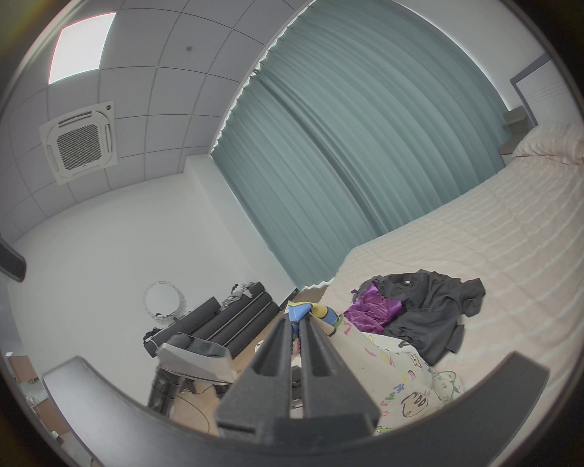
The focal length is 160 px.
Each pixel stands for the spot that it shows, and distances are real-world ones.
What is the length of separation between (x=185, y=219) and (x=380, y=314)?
2.693m

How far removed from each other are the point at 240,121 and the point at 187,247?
1982mm

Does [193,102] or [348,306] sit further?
[193,102]

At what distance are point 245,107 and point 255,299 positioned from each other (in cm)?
264.6

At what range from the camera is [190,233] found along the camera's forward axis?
2.169 meters

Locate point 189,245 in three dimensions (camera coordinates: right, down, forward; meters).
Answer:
(-1.531, 0.172, 2.093)

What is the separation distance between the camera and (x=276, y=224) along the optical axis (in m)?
2.236

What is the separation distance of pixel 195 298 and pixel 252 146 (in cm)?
221.2

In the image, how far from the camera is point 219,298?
6.727 feet

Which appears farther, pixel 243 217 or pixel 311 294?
pixel 243 217

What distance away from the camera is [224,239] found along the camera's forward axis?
2.301 metres

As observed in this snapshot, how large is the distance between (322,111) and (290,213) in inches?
48.06

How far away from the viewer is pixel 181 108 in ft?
4.522

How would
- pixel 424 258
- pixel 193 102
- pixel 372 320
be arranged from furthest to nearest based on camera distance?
1. pixel 193 102
2. pixel 424 258
3. pixel 372 320

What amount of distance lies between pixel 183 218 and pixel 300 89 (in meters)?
2.379

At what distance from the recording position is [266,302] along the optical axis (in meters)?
2.111

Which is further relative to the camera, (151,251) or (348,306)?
(151,251)

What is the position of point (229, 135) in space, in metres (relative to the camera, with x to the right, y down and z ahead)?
(-0.957, -1.519, 2.095)

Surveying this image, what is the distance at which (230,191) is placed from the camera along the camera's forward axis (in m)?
2.481

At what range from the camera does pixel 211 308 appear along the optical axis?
162.6cm

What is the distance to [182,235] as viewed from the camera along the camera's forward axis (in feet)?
6.822

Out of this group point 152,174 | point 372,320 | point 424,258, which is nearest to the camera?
point 372,320

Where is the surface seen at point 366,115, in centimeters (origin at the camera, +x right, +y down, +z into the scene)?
(65.7, -103.9, 111.3)
